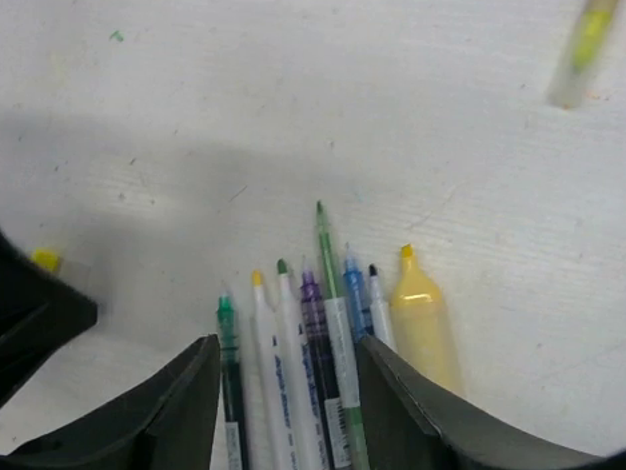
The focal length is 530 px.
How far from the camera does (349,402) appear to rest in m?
0.227

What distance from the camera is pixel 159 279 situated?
0.836 feet

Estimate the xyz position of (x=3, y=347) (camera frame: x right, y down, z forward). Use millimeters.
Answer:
(-115, 42, 187)

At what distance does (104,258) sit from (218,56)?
0.382ft

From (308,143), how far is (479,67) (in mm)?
85

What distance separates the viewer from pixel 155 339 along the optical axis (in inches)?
9.88

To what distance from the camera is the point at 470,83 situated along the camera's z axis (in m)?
0.245

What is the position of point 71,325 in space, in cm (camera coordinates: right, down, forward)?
(-10.5, 3.9, 22.2)

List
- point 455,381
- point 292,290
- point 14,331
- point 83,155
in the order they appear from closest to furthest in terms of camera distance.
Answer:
point 14,331 < point 455,381 < point 292,290 < point 83,155

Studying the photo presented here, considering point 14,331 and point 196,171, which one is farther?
point 196,171

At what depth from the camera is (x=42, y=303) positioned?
7.94 inches

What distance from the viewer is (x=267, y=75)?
0.261 metres

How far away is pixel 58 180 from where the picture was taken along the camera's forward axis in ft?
0.888

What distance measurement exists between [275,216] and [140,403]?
0.163 m

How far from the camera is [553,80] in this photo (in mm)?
240

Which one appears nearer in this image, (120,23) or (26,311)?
(26,311)

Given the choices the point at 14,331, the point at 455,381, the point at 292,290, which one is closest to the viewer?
the point at 14,331

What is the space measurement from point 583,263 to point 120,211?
21.7cm

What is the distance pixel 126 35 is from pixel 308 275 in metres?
0.160

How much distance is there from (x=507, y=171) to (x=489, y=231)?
0.092 ft

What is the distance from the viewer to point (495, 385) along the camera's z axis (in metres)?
0.225

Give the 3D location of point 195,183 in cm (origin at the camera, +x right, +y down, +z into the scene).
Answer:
(-5.8, -2.5, 25.9)

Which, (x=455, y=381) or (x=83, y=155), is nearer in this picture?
(x=455, y=381)
